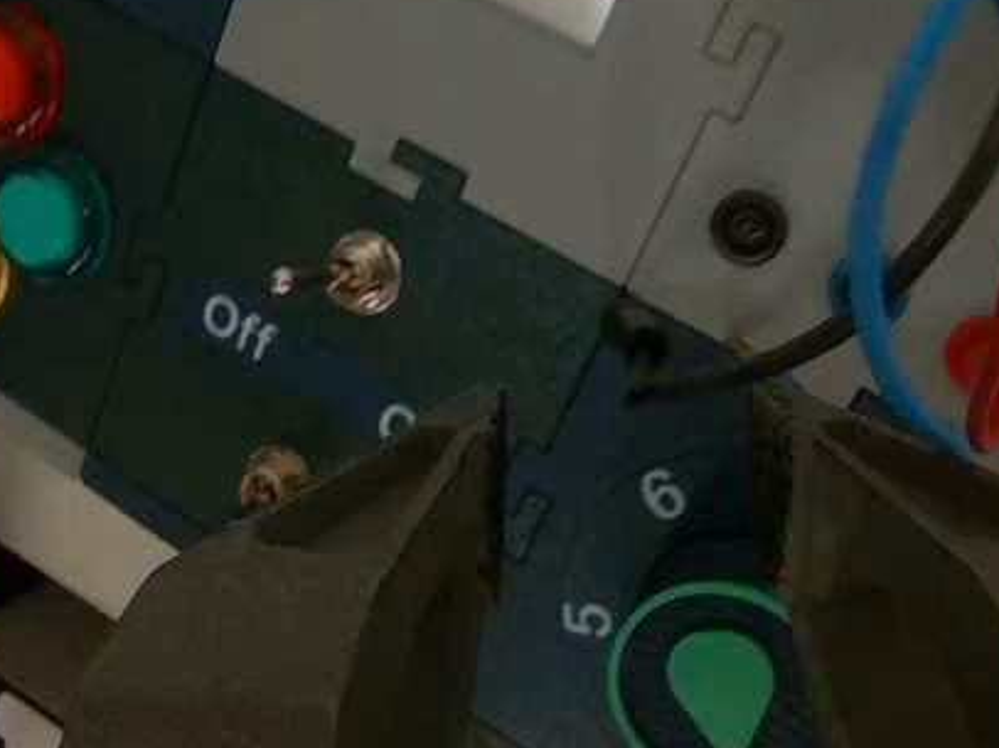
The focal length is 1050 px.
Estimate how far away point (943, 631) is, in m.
0.083
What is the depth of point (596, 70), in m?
0.195
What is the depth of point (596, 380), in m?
0.204
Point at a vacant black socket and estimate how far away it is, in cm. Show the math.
Position in the image: (749, 227)
Edge pixels: (721, 198), (777, 254)
Apparent size = √((777 - 721)² + (254 - 198)²) = 79 px
Actual size ≈ 1.4 cm
Depth = focal length · actual size / apparent size = 1050 · 1.4 / 79 = 18.6 cm
